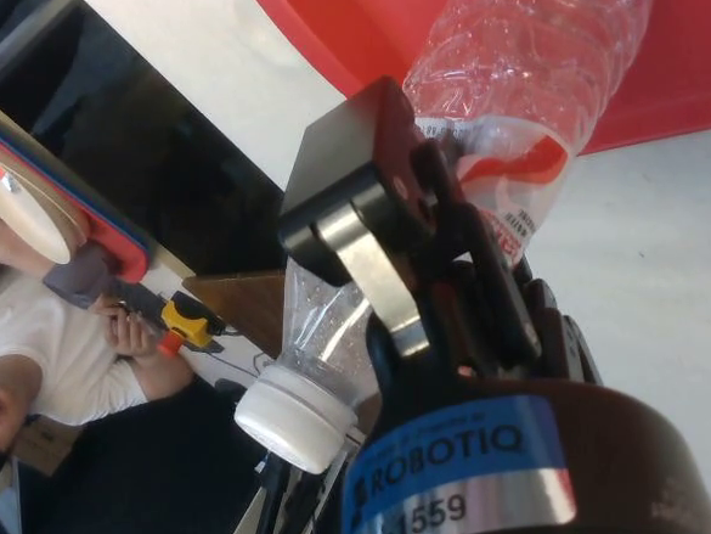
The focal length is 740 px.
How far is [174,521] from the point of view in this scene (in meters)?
2.398

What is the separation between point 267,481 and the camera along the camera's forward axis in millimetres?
1096

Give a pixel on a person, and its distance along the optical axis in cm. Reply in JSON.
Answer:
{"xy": [37, 366], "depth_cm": 178.0}

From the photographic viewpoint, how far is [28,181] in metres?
1.120

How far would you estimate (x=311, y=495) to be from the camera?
1233 mm

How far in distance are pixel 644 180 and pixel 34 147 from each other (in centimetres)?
97.8

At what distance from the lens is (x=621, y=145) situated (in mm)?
366

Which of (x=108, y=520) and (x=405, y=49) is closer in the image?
(x=405, y=49)

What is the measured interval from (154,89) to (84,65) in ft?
0.486

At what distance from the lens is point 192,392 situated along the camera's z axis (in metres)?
2.191

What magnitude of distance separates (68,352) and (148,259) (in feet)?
2.290

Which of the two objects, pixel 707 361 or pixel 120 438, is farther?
pixel 120 438

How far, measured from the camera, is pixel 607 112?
0.369m

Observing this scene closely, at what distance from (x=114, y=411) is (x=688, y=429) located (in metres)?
1.602

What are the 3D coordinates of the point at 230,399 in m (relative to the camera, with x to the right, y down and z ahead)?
(-0.316, 0.335, 1.867)

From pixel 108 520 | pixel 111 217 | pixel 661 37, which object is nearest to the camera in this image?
pixel 661 37

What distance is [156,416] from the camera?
2.436 metres

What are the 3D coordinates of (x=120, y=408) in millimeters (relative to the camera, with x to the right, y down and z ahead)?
(-597, 360, 1896)
